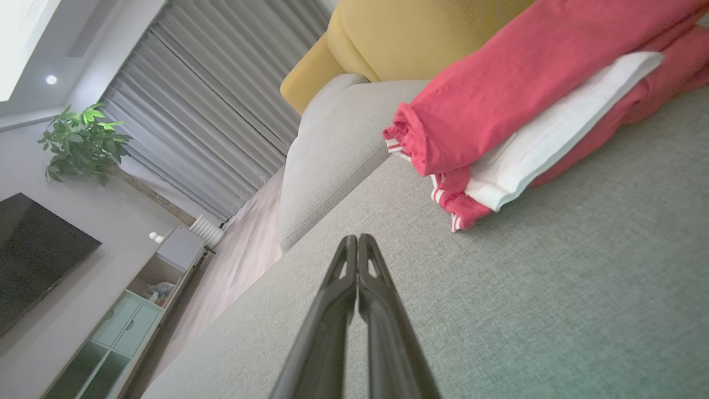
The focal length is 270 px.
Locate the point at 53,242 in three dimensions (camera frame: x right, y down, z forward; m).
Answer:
(-2.353, 0.163, 2.018)

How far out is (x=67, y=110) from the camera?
99.68 inches

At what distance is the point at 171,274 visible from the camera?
2.531 meters

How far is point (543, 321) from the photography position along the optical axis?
13.3 cm

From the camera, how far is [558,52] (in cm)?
18.0

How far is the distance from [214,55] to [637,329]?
12.842 feet

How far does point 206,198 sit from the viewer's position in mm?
3808

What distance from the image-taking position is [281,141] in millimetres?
3580

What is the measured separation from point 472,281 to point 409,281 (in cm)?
4.8

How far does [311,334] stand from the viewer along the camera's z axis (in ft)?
0.212

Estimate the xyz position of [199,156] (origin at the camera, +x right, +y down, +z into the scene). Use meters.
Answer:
(-2.032, -0.852, 3.540)

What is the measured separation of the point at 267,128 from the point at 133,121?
5.255 ft

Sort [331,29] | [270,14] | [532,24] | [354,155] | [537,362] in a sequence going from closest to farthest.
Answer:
1. [537,362]
2. [532,24]
3. [354,155]
4. [331,29]
5. [270,14]

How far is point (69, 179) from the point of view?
2.549m

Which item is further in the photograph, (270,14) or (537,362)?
(270,14)

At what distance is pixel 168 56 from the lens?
2.985 meters

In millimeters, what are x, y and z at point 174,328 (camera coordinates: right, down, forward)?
(-1470, 871, 2188)

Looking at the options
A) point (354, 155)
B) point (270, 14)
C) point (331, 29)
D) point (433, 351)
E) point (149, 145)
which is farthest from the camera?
point (149, 145)

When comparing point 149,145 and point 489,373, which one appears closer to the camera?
point 489,373

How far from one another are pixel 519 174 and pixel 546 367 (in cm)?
10.5

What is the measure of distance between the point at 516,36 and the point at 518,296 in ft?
0.650

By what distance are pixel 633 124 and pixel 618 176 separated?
43 mm
